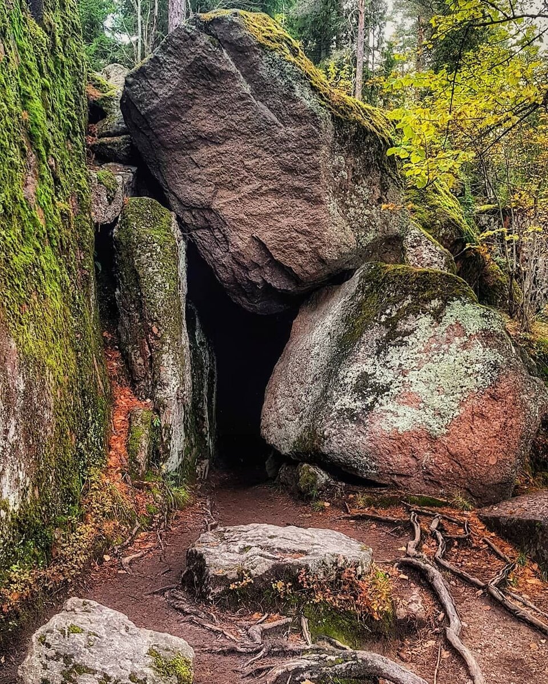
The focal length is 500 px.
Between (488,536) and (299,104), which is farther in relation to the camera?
(299,104)

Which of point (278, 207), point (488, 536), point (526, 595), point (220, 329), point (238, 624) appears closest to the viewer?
point (238, 624)

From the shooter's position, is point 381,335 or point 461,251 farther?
point 461,251

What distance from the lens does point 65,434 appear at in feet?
17.3

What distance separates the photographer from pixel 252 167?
8.59m

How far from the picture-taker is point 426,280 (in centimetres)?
799

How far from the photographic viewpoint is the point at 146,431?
7035mm

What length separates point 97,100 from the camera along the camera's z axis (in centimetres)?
973

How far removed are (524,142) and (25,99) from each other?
11098 mm

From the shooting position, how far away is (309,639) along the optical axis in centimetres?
386

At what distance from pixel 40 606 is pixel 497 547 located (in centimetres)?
489

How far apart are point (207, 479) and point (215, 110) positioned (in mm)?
6409

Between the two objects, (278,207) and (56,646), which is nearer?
(56,646)

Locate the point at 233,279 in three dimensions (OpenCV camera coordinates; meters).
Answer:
(-0.77, -1.19, 9.45)

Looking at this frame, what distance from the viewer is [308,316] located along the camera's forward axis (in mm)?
9492

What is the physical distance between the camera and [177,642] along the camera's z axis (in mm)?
3162

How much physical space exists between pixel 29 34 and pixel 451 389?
290 inches

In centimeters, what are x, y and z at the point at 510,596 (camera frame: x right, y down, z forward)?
(238, 256, 501)

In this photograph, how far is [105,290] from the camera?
27.2 feet

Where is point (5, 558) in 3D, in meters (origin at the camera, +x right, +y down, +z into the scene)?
(-2.11, 1.70, 3.91)

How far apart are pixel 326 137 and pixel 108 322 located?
479 cm

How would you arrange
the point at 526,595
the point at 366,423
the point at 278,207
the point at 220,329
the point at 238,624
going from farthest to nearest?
the point at 220,329 > the point at 278,207 > the point at 366,423 > the point at 526,595 > the point at 238,624

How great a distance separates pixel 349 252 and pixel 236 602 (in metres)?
6.36
